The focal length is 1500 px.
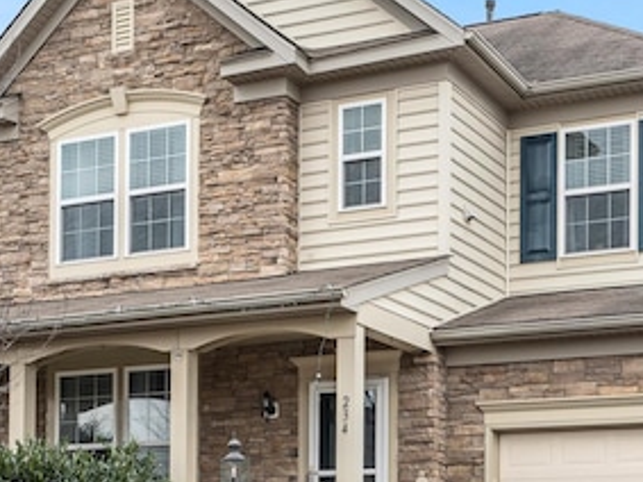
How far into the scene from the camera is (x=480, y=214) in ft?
54.0

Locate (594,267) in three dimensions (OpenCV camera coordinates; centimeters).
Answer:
(304, 29, 1661)

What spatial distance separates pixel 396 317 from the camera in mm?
14769

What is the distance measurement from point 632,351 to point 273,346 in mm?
3866

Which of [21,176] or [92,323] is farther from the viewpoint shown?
[21,176]

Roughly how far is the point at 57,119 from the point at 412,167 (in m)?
4.43

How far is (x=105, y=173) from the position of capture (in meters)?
17.4

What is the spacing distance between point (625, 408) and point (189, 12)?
6624 mm

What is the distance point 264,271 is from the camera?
52.8 ft

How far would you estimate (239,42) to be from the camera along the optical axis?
16.7 meters

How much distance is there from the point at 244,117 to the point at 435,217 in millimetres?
2508

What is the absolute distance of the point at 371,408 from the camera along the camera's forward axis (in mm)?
15633

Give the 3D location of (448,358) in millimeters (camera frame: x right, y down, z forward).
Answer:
(1338, 1230, 15685)

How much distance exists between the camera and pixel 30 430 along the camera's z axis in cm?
1582

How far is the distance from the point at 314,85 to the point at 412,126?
4.20 ft

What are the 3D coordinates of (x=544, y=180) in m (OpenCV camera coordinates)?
(2.54, -0.69, 17.09)

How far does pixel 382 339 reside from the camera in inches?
581

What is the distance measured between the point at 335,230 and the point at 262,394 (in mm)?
1932

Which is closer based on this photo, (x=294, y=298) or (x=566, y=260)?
(x=294, y=298)

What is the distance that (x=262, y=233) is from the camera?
16.2m
